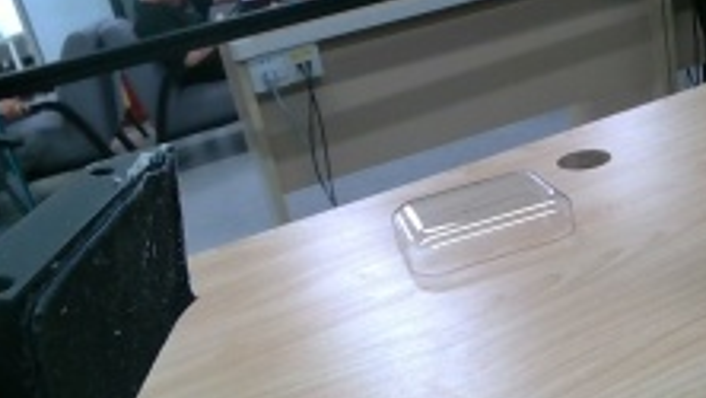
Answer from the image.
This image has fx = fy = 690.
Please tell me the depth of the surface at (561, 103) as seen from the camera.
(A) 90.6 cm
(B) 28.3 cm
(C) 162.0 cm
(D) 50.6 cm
C
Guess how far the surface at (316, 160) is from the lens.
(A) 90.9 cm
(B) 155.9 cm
B
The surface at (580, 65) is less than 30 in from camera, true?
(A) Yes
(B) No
B
